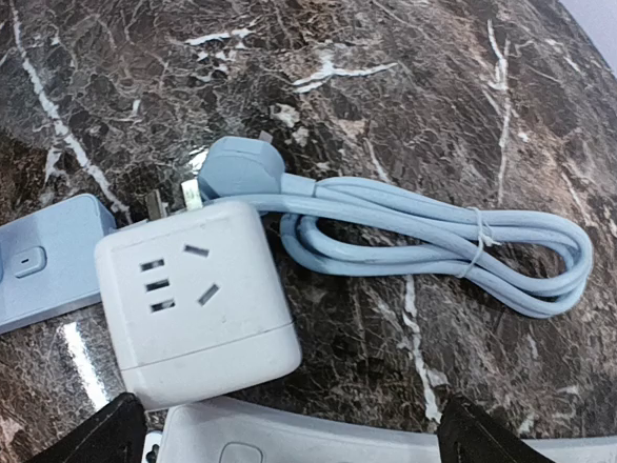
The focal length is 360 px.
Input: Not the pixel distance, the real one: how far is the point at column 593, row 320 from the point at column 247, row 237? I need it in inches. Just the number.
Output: 9.2
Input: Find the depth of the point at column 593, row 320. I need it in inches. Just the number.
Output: 7.4
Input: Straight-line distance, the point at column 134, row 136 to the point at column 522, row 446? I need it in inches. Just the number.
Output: 7.9
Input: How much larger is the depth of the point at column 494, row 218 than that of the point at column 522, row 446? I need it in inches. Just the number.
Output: 3.6
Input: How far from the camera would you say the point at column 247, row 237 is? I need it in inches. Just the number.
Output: 4.3
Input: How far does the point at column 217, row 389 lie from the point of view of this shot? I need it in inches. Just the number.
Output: 3.8
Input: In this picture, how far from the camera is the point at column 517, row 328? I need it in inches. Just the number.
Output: 7.0
